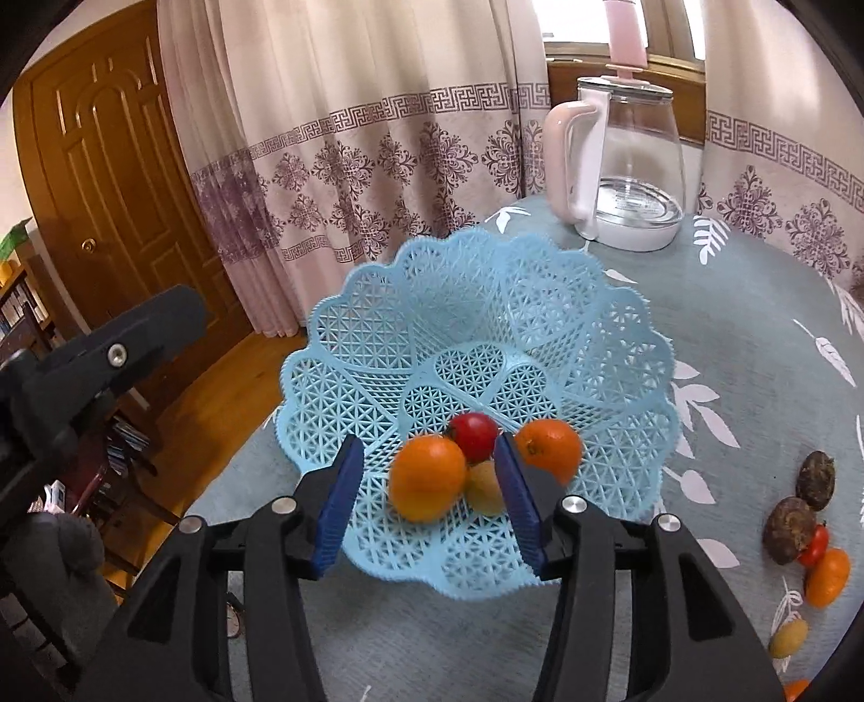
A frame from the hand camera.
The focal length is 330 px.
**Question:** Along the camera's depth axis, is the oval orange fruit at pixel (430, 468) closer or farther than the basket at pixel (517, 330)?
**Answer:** closer

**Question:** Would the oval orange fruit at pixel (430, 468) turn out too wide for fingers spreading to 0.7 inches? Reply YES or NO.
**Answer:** YES

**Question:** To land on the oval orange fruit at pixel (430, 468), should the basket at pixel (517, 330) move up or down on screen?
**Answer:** down

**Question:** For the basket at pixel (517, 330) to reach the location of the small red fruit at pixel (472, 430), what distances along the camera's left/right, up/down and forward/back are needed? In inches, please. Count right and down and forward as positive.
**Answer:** [-1.6, +2.3, -2.7]

